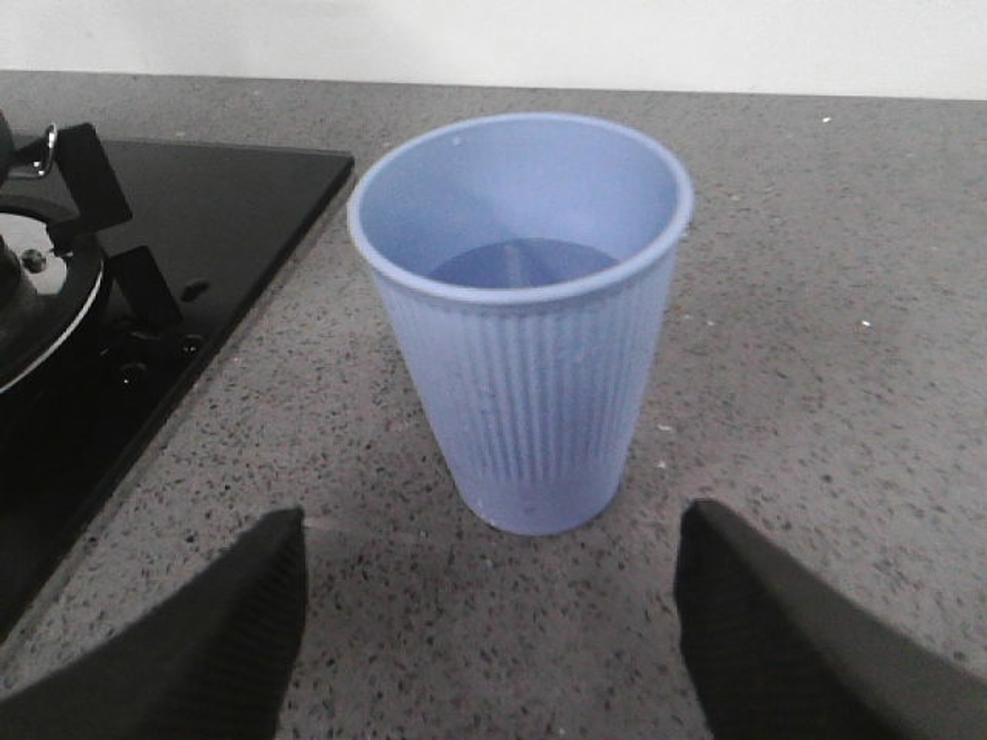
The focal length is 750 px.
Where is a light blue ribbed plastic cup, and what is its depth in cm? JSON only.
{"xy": [529, 366], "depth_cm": 17.2}
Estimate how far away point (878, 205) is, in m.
0.35
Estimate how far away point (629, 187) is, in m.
0.20
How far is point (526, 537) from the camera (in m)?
0.24
